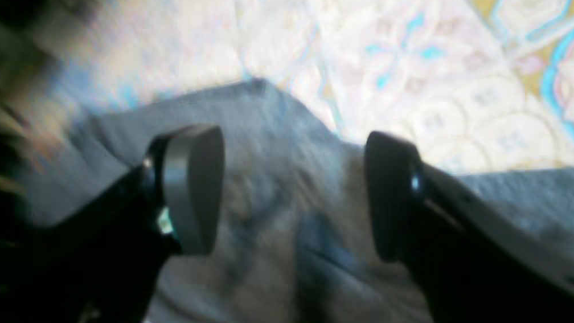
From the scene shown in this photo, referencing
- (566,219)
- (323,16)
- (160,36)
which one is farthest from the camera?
(160,36)

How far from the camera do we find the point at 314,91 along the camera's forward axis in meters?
0.245

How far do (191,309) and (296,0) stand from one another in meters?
0.289

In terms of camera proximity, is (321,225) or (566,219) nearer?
(566,219)

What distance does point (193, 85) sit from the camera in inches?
13.84

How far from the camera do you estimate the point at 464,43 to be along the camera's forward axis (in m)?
0.188

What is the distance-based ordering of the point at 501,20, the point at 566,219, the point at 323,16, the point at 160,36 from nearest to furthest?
the point at 566,219 < the point at 501,20 < the point at 323,16 < the point at 160,36

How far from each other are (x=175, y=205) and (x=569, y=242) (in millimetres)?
155

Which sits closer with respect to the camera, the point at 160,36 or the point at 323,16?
the point at 323,16

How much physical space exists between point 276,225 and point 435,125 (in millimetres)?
121

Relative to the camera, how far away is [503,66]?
0.559 feet

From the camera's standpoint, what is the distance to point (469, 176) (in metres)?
0.161

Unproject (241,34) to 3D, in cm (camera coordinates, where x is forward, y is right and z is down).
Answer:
(33.7, -4.9, -13.7)

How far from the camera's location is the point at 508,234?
62 mm

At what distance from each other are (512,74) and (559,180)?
6.3 cm

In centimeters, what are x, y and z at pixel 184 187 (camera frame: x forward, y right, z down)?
(8.2, -2.7, 0.7)

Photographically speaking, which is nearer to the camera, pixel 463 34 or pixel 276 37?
pixel 463 34

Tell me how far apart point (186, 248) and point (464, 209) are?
0.072 meters

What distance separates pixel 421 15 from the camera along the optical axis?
214mm

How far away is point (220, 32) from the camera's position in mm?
362

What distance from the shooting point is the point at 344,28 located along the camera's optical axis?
0.824 ft

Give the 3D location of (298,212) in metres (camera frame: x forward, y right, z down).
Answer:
(0.212, 0.008, 0.035)

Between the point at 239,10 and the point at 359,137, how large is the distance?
23.9 cm
